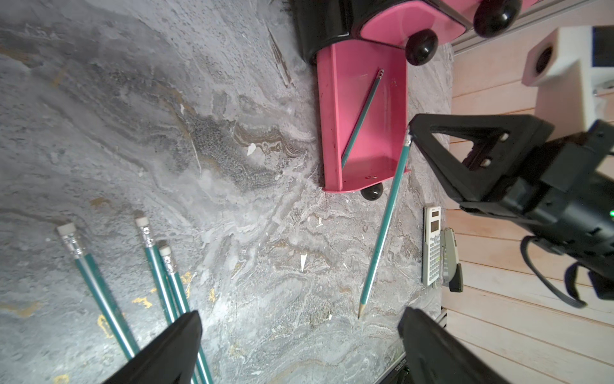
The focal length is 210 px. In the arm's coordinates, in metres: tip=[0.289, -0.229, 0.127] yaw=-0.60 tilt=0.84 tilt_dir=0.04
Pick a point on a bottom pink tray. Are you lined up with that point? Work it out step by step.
Bottom pink tray: at (332, 116)
Spot straight below the gripper: (211, 260)
Offset right in the image ≈ 0.111 m
Offset up in the image ≈ 0.127 m
Image right, in the arm's axes = (cos(yaw), sin(yaw)) = (cos(-0.60), sin(-0.60)) = (0.825, -0.565)
Image up, in the arm's axes = (-sin(yaw), cos(yaw)) = (0.565, 0.825)
Move = offset right · image right + offset up · image up = 0.111 · (0.825, -0.565) + 0.127 · (0.565, 0.825) = (0.163, 0.042) m
New position = tip + move = (0.289, -0.229) + (0.163, 0.042) = (0.452, -0.187) m
Length of the move = √(0.163² + 0.042²) = 0.168 m
Lined up (within 0.02 m)? 0.168 ≥ 0.02, so no
